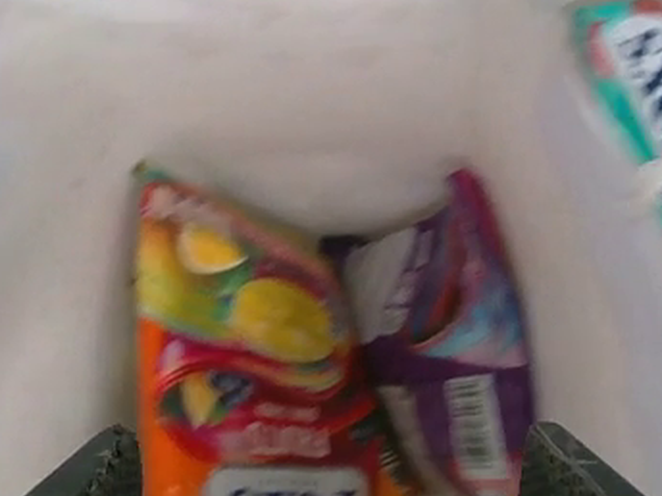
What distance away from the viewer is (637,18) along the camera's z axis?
0.396 metres

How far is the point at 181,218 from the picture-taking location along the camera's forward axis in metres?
0.260

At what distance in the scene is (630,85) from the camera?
0.393 metres

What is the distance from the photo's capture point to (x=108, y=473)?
8.4cm

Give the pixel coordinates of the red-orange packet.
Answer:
(243, 433)

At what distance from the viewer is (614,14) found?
40.2cm

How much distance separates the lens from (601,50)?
0.404m
